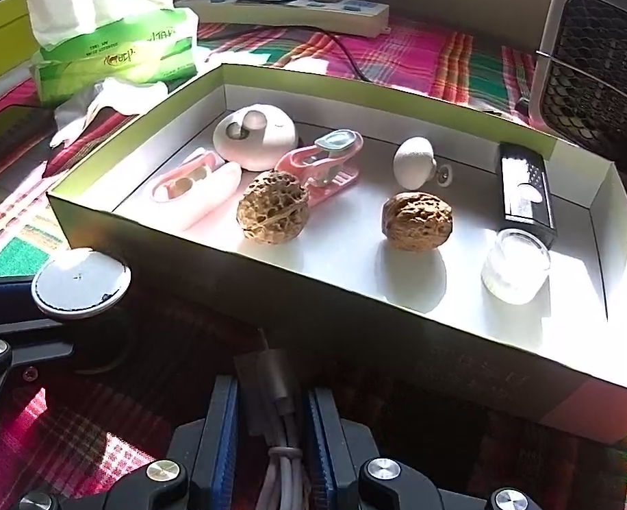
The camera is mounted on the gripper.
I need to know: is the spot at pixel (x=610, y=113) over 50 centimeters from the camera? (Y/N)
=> N.
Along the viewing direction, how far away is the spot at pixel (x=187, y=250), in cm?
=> 12.9 centimeters or so.
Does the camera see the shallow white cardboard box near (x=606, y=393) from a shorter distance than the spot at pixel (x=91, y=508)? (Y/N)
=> N.
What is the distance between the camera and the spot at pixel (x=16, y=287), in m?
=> About 0.120 meters from the camera.
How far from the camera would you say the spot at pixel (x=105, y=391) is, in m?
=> 0.130 meters or so.
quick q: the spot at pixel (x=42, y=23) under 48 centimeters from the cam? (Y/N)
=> Y.
